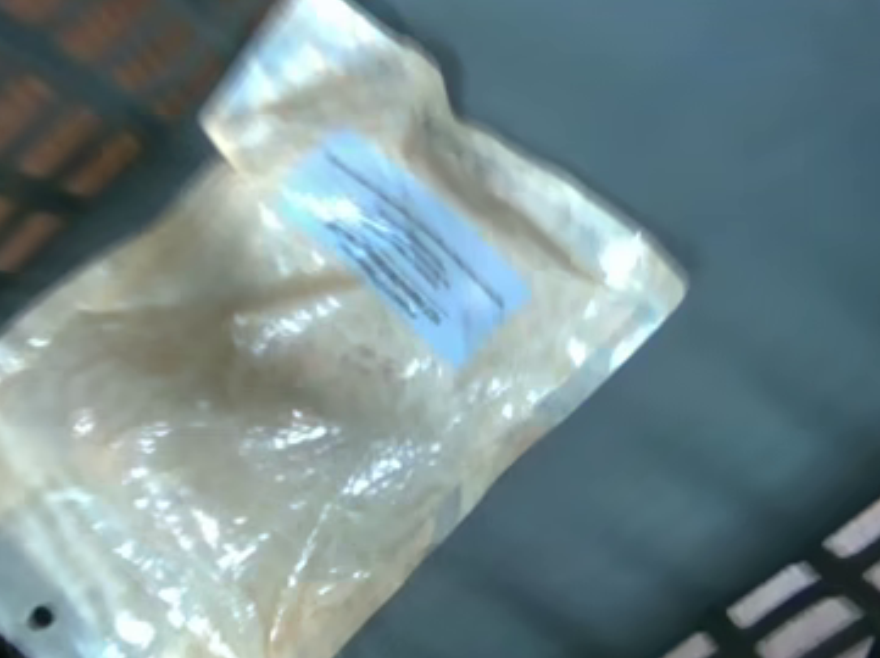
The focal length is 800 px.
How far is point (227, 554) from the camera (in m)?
0.245
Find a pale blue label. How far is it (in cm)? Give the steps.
Pixel: (357, 201)
Endpoints: (309, 157), (495, 326)
Apparent size = √((495 - 309)² + (326 - 157)²) = 251 px
Actual size ≈ 7.5 cm
Distance from the camera = focal length · actual size / apparent size = 800 · 7.5 / 251 = 23.9 cm
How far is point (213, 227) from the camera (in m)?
0.248
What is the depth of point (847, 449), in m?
0.255
